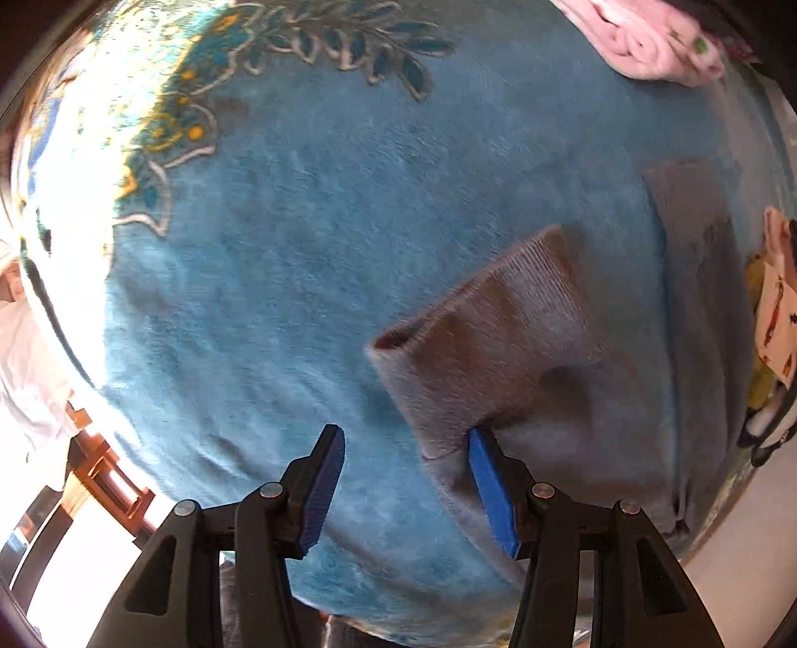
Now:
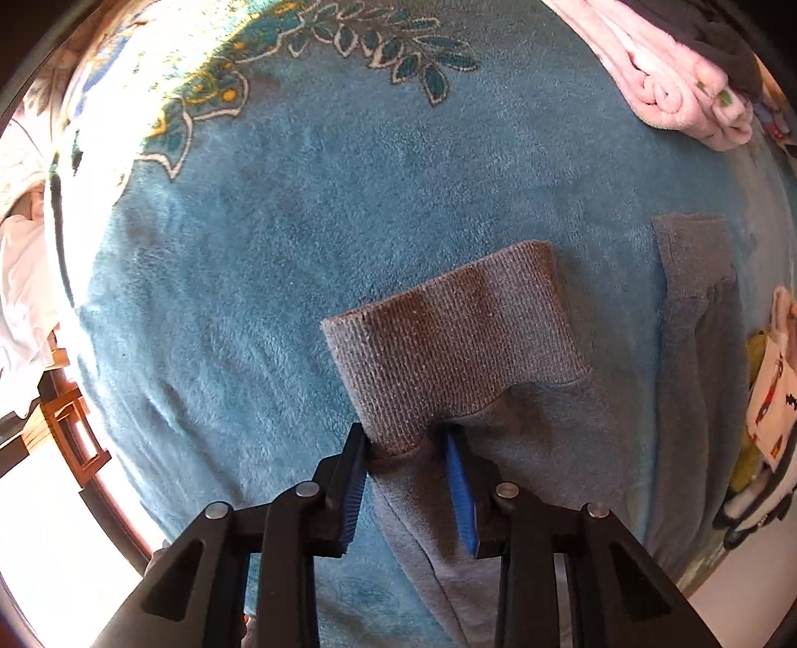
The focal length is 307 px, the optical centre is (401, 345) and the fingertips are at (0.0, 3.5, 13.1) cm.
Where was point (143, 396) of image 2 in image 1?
[195, 453]
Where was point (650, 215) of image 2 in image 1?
[642, 169]
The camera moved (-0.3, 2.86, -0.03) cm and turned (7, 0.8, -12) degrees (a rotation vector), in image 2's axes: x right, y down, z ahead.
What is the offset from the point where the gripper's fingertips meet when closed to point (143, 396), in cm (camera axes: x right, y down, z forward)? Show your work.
In image 1: (195, 453)
Lens distortion: too large to triangulate
Estimated depth ≈ 13.7 cm
Right of the camera ≈ -15.9 cm
Down from the camera ≈ 3.1 cm
Offset = (right, down, depth) - fingertips = (-15.9, 3.1, 13.7) - (0.0, 3.5, 13.1) = (-15.9, -0.4, 0.6) cm
Between the fingers? no
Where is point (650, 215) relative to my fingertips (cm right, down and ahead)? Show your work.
In image 1: (642, 169)
Lens distortion: too large to triangulate
Estimated depth ≈ 14.7 cm
Right of the camera ≈ 17.5 cm
Down from the camera ≈ -9.1 cm
Offset = (right, down, depth) - fingertips = (17.5, -9.1, 14.7) - (0.0, 3.5, 13.1) = (17.5, -12.6, 1.6) cm
Between the fingers? no
